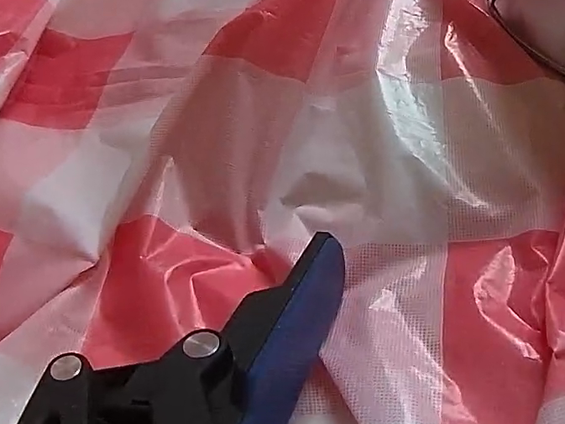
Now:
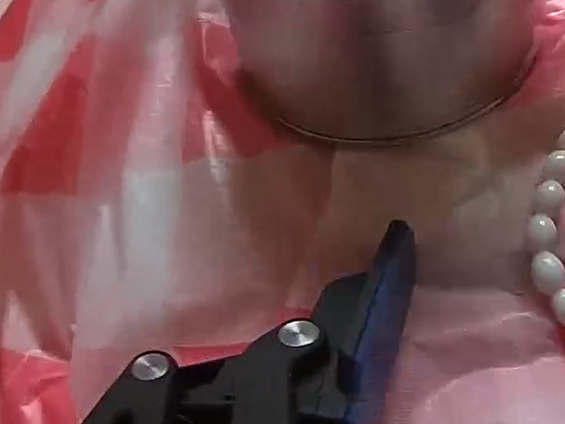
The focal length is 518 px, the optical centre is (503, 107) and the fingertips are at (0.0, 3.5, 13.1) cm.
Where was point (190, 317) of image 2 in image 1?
[455, 211]
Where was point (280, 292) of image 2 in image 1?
[558, 196]
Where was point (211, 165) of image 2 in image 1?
[471, 85]
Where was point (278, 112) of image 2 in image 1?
[541, 51]
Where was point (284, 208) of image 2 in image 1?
[555, 128]
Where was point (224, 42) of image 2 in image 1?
out of view
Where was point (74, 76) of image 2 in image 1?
out of view
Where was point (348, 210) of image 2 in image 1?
out of view
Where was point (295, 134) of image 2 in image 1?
[555, 72]
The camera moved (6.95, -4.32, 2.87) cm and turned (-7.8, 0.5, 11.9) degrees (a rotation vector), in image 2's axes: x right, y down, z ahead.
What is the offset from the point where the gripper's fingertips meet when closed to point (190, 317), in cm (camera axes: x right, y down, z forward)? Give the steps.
Match in image 1: (455, 211)
Lens distortion: too large to triangulate
Depth ≈ 10.8 cm
Right of the camera ≈ -8.1 cm
Down from the camera ≈ 5.4 cm
Offset = (right, down, depth) − fingertips = (-8.1, 5.4, 10.8) − (0.0, 3.5, 13.1) = (-8.1, 1.9, -2.3) cm
Would closing now pinch that exact spot? no
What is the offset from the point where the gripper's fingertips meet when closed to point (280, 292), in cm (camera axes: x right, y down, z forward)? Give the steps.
Match in image 1: (558, 196)
Lens distortion: too large to triangulate
Depth ≈ 11.2 cm
Right of the camera ≈ -5.4 cm
Down from the camera ≈ 4.5 cm
Offset = (right, down, depth) − fingertips = (-5.4, 4.5, 11.2) − (0.0, 3.5, 13.1) = (-5.4, 1.0, -1.9) cm
Would closing now pinch that exact spot? no
